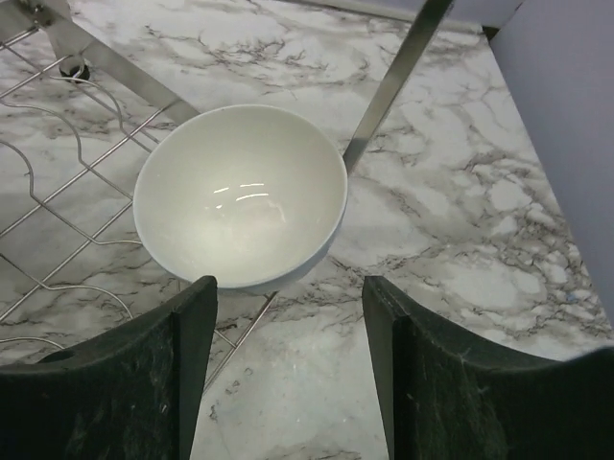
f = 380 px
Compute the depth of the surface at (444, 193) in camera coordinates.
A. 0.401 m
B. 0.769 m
A.
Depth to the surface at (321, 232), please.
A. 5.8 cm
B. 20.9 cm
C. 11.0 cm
B.
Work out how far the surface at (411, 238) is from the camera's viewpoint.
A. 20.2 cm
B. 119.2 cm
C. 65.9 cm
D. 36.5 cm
D.
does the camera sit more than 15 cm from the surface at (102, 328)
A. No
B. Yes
B.
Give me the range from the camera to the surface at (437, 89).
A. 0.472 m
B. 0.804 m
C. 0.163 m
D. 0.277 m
A.
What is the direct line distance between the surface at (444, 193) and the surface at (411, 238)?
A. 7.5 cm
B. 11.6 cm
A.
